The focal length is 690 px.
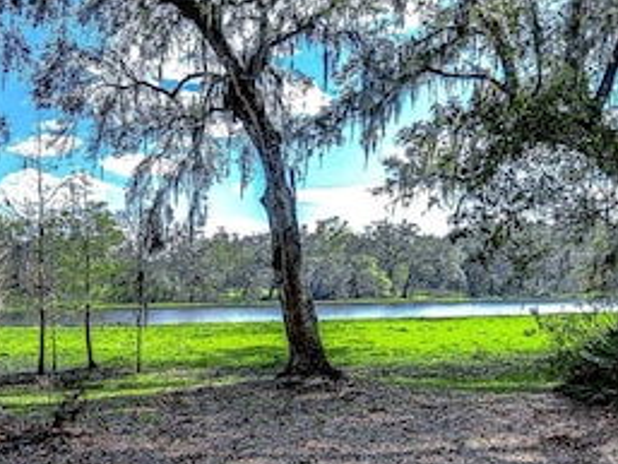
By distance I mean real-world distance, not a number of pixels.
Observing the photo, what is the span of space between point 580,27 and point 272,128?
3.89 metres

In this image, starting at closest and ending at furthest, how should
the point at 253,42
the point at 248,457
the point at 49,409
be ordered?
1. the point at 248,457
2. the point at 49,409
3. the point at 253,42

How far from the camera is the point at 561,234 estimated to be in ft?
31.4

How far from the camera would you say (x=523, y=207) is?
9.21 meters

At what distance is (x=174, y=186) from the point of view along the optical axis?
33.7ft

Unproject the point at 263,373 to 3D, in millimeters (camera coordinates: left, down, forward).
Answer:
(827, 2386, 11422)

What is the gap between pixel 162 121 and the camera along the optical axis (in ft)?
34.2

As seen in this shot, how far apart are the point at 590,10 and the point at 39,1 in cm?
683

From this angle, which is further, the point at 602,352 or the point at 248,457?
the point at 602,352

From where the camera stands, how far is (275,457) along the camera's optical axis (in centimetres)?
543

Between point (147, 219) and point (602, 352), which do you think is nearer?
point (602, 352)

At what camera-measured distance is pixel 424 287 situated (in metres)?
65.2

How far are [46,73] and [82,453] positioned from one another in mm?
6520

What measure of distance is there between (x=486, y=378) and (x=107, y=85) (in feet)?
23.5

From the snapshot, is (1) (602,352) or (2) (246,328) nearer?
(1) (602,352)

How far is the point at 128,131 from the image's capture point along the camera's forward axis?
10534 millimetres

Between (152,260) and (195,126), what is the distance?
127 inches

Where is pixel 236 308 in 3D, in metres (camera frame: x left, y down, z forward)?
(6.01, 6.15, 53.98)

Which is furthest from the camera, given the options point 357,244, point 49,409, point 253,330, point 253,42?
point 357,244

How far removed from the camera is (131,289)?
43.9ft

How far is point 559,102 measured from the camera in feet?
27.0

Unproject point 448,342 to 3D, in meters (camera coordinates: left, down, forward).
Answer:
(-3.58, 2.98, 18.92)

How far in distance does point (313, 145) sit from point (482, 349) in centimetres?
835
